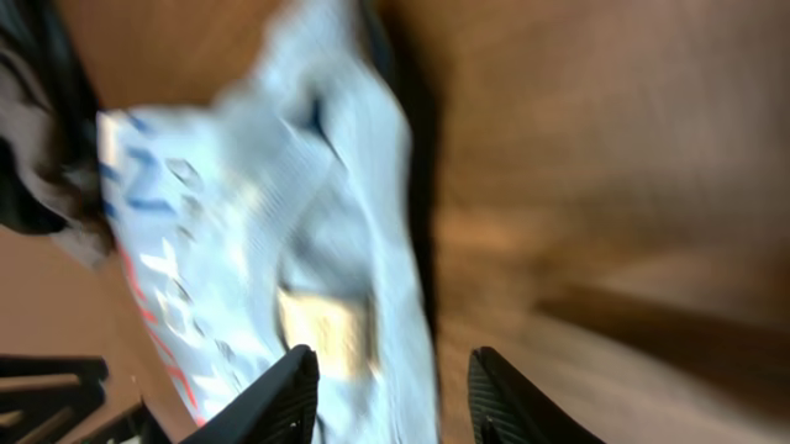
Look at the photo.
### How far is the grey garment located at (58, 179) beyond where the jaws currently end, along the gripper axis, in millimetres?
287 mm

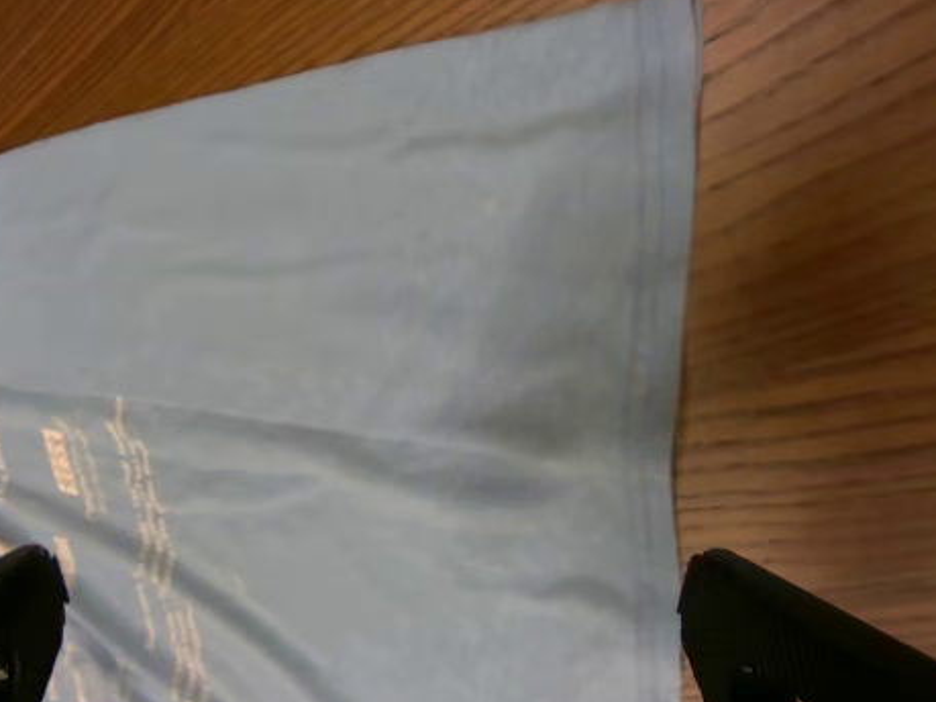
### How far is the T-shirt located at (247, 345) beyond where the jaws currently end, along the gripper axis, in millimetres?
193 mm

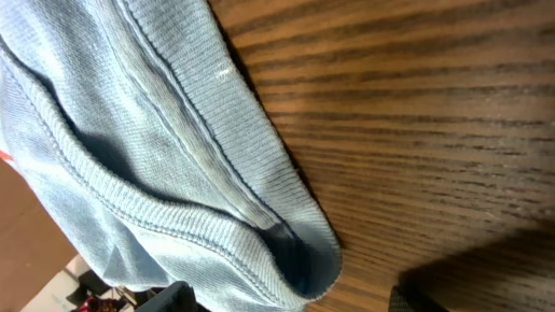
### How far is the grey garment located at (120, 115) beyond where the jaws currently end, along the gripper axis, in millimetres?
13 mm

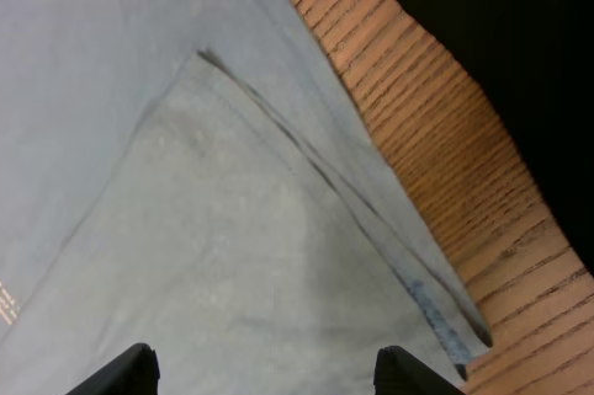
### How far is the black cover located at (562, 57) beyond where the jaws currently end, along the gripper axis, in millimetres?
71 mm

